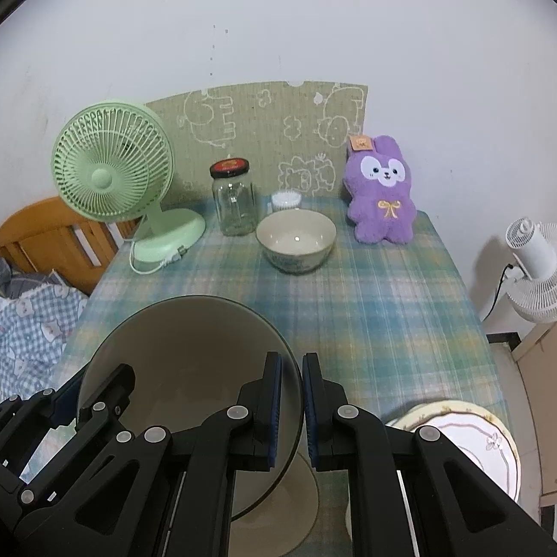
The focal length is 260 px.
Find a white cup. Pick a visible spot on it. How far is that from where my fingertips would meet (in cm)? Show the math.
Where the fingertips would meet: pixel (291, 366), depth ≈ 12.9 cm
White cup: pixel (286, 200), depth ≈ 45.8 cm
Ahead = object depth − fingertip depth = 45.8 − 12.9 = 32.9 cm
Right of the fingertips ≈ -0.6 cm
Down from the fingertips ≈ -20.6 cm
Straight-line distance = √(ahead² + right² + down²) = √(32.9² + (-0.6)² + (-20.6)²) = 38.8 cm
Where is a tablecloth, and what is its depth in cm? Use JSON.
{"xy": [394, 300], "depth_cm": 39.2}
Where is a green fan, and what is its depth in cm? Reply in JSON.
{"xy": [113, 171], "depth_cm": 28.4}
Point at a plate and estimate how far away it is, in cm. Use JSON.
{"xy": [480, 441], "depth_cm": 20.0}
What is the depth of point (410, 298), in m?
0.39
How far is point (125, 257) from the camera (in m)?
0.48
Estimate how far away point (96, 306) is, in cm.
39.7
